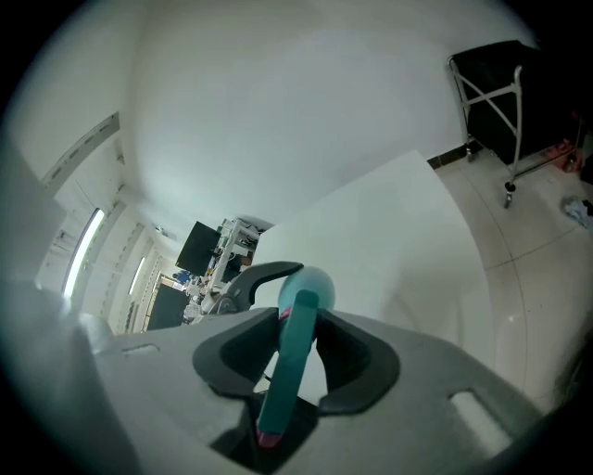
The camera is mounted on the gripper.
Operator: Can you tell how far the surface at (x=314, y=144) is from the camera? Report lengths in millimetres.
Robot: Maybe 922 mm.
Operator: Looking at this photo, is the surface at (x=208, y=187) farther from the camera than the surface at (x=295, y=112)? Write 1 for yes and 0 for no.
Robot: 1
Operator: The surface at (x=403, y=173) or the surface at (x=416, y=211): which one is farther away from the camera?
Robot: The surface at (x=403, y=173), I'd say.
Operator: Work out how far the surface at (x=233, y=271) is from the camera's viewpoint. Report lengths in millimetres.
Robot: It's 1906 mm away.
Operator: Find the depth of the surface at (x=359, y=131). Report lengths in millimetres.
Robot: Its depth is about 786 mm.
Operator: distance the surface at (x=314, y=144) and the surface at (x=416, y=211)
Report lengths in millimetres.
Robot: Estimated: 940 mm.
Operator: Length of the straight line joining the surface at (x=233, y=271) and the surface at (x=359, y=131)? Report lengths in millimetres.
Robot: Approximately 2143 mm.
Operator: How far apart, point to point, are the surface at (x=295, y=112) and the surface at (x=208, y=187)? Report lengths in millimetres.
Robot: Estimated: 1224 mm.
